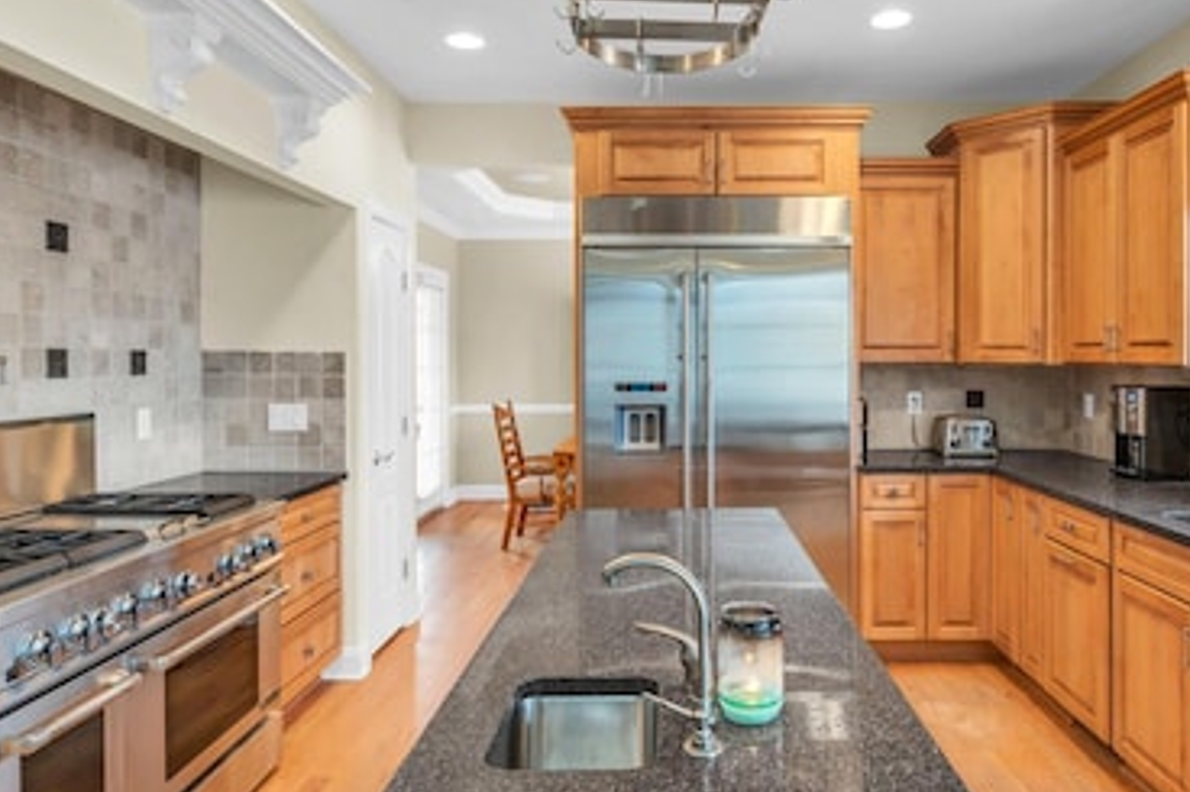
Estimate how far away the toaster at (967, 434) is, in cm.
398.8
